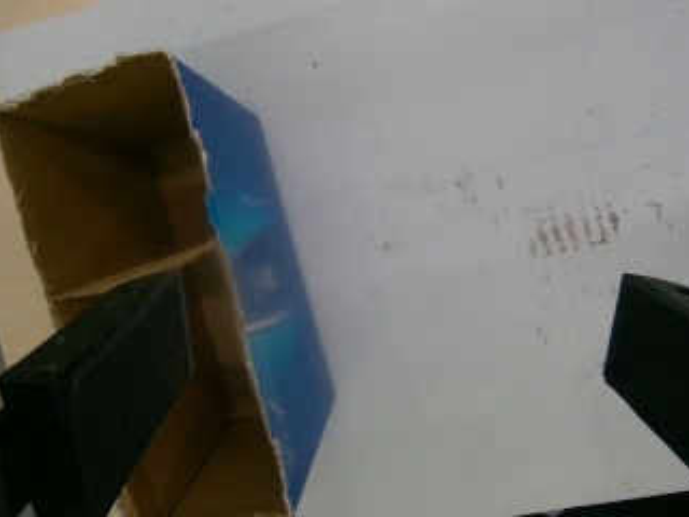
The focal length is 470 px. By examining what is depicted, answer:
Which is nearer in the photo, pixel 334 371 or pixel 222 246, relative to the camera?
pixel 222 246

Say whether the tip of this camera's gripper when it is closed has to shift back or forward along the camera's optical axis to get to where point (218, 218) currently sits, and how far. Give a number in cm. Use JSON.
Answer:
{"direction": "forward", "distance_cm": 12.0}

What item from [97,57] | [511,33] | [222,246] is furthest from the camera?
[97,57]

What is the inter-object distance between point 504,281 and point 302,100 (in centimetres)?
22.2

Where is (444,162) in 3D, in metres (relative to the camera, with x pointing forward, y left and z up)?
(0.375, -0.081, 0.077)

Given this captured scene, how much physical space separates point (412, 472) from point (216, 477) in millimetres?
179

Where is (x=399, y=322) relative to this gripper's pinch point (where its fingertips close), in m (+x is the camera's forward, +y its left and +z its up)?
(0.282, -0.035, -0.047)

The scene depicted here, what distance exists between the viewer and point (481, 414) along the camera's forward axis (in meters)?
0.399

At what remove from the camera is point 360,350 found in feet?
1.316

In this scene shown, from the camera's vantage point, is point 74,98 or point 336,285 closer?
point 74,98

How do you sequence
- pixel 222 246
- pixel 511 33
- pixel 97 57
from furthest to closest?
pixel 97 57
pixel 511 33
pixel 222 246

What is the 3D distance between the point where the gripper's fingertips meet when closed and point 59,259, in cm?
22.0

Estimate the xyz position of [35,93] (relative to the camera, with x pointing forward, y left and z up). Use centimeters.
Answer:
(23.0, 15.3, 8.2)

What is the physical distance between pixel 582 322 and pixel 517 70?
209mm

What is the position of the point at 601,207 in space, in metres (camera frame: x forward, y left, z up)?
(0.368, -0.205, 0.040)

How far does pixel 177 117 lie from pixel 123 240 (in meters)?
0.095

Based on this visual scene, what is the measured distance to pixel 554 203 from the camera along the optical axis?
1.217 ft

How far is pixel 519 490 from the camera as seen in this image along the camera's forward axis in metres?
0.406

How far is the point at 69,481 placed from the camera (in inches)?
2.47

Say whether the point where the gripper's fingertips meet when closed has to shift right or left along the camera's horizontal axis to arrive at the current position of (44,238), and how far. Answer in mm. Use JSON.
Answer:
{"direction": "left", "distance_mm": 171}

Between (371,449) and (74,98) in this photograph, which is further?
(371,449)

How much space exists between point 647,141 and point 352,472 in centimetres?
36.9

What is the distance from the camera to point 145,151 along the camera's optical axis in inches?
14.84

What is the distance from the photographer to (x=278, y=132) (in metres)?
0.384

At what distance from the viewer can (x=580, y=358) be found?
1.265 feet

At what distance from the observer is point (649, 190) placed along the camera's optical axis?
363mm

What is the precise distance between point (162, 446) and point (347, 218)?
8.46 inches
